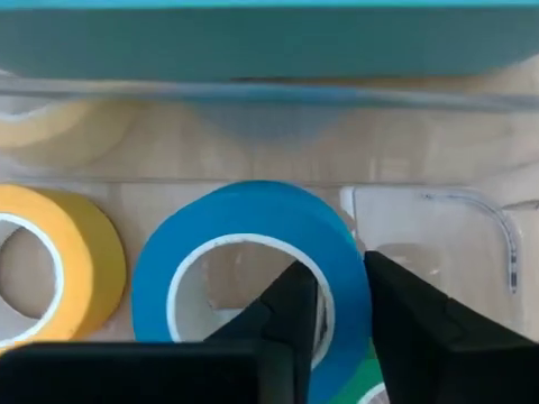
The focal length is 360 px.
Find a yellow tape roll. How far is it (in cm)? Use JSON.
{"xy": [58, 135], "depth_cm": 14.7}
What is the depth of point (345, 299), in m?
0.09
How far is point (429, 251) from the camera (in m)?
0.15
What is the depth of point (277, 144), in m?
0.15
